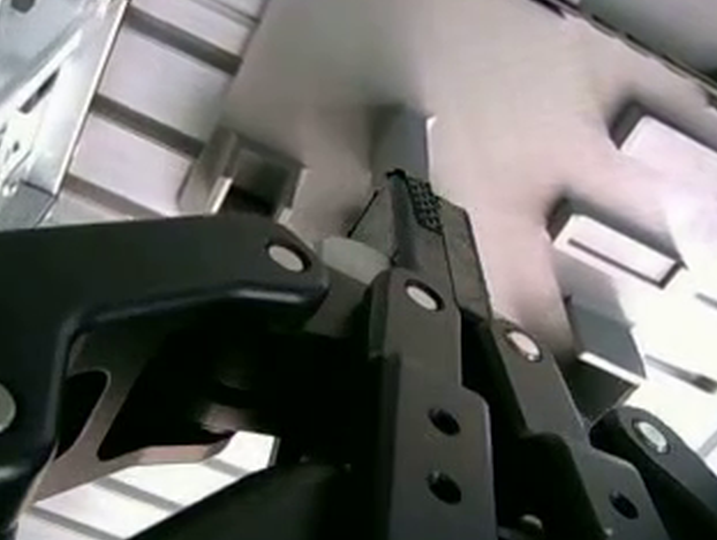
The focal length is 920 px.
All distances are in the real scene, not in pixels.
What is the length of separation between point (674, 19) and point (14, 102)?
0.781 feet

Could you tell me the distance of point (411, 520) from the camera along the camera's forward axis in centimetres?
8.0

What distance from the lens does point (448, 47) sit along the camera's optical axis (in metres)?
0.350

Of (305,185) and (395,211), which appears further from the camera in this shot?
(305,185)

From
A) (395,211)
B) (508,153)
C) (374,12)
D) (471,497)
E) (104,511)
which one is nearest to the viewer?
(471,497)

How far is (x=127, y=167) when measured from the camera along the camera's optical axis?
0.386 m

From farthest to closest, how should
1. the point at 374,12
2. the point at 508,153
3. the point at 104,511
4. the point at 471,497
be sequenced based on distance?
the point at 104,511 > the point at 508,153 > the point at 374,12 > the point at 471,497

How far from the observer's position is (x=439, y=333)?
119mm

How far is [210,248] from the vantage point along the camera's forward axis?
0.112 m

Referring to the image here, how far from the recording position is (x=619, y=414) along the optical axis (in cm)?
12.3

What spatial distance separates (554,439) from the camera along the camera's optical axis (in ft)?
0.347

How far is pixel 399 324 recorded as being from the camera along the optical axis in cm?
11.5

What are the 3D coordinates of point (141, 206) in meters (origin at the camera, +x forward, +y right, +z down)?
(0.396, -0.094, -0.027)

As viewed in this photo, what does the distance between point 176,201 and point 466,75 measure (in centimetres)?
13.4

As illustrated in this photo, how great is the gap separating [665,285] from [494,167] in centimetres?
8.9

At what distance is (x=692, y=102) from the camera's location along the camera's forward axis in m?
0.358

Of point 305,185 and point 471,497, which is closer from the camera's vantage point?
point 471,497

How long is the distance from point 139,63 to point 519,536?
307 mm

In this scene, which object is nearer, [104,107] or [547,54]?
[547,54]

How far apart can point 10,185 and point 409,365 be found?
29.3 cm

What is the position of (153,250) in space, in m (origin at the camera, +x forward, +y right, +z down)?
(0.106, -0.024, -0.002)

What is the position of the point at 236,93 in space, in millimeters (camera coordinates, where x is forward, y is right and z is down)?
(364, -48, -70)

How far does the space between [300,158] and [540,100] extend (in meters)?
0.098
